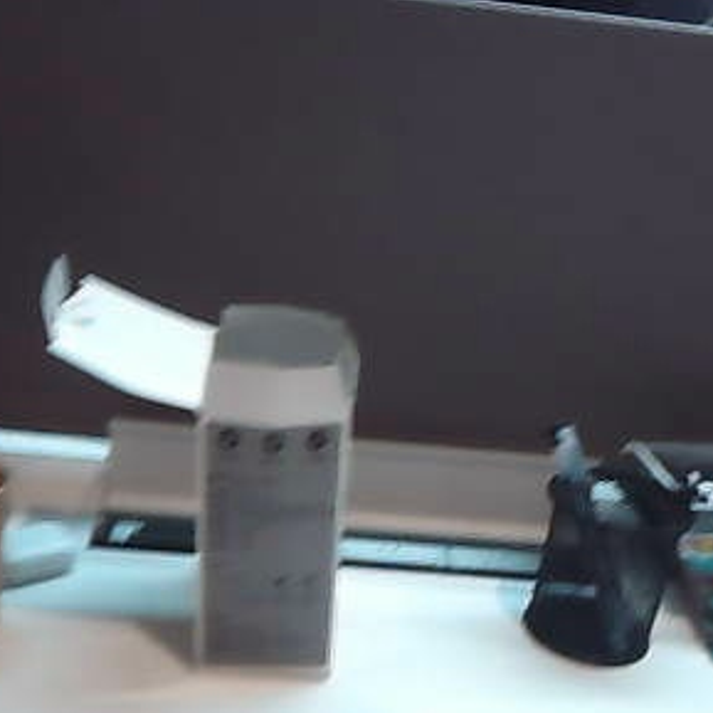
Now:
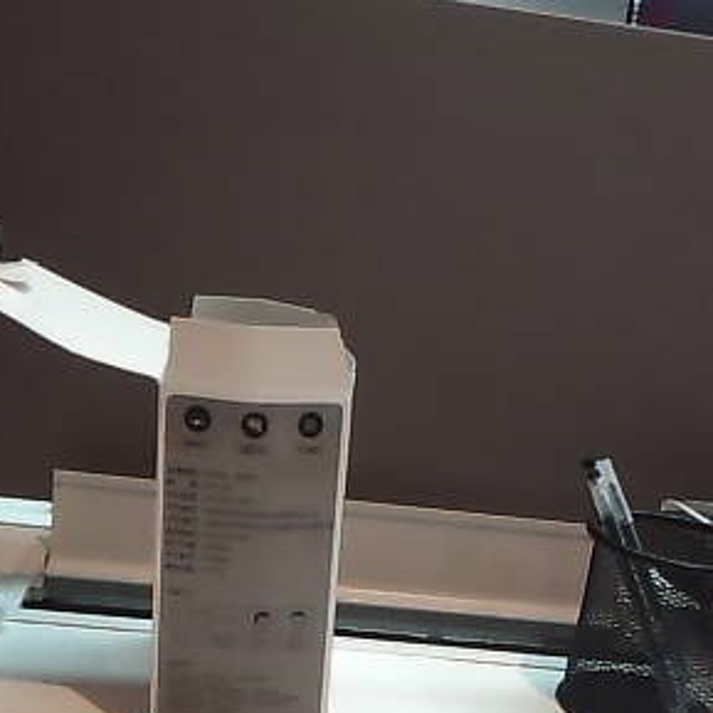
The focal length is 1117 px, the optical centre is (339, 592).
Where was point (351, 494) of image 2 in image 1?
[359, 436]
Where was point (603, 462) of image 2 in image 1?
[564, 430]
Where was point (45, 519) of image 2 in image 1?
[102, 453]
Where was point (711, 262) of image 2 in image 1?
[675, 229]
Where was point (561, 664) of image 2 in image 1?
[529, 588]
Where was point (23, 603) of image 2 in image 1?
[90, 542]
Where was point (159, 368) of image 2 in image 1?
[196, 402]
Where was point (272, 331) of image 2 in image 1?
[283, 374]
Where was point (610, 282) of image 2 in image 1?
[585, 248]
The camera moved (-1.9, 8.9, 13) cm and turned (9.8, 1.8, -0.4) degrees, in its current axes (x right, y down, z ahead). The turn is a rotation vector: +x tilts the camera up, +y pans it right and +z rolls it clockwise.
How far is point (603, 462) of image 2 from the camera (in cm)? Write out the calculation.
Match in image 1: (564, 430)
Lens distortion: small
Without the rotation = (564, 430) rotated by (-9.8, -1.8, 0.4) degrees = (526, 624)
Shift in y = 624 - 462 = 162 px
Pixels from centre = 624 - 592 = 32 px
Depth = (focal length * move down - pixels from centre * move ahead) / shift = (1117 * 8.9 - 32 * 13) / 162 = (9941.3 - 416) / 162 = 9525.3 / 162 = 58.8 cm
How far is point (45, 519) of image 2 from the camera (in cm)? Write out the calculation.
Match in image 1: (102, 453)
Lens distortion: small
Without the rotation = (102, 453) rotated by (-9.8, -1.8, 0.4) degrees = (67, 643)
Shift in y = 643 - 519 = 124 px
Pixels from centre = 643 - 592 = 51 px
Depth = (focal length * move down - pixels from centre * move ahead) / shift = (1117 * 8.9 - 51 * 13) / 124 = (9941.3 - 663) / 124 = 9278.3 / 124 = 74.8 cm
